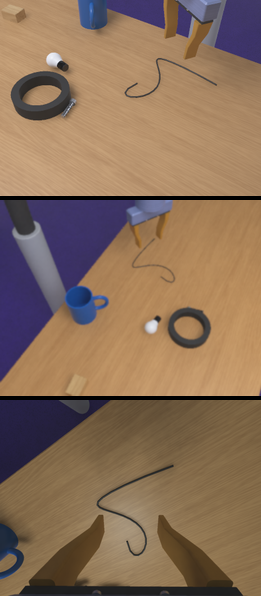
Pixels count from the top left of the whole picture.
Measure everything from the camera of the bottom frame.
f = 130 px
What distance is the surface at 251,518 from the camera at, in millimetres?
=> 225 mm
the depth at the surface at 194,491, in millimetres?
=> 210 mm
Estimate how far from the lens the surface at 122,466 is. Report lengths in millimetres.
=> 198 mm
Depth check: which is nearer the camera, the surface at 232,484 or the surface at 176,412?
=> The surface at 176,412
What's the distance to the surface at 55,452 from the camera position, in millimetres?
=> 193 mm
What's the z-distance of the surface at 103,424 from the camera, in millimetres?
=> 179 mm
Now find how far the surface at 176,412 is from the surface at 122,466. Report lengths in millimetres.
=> 101 mm
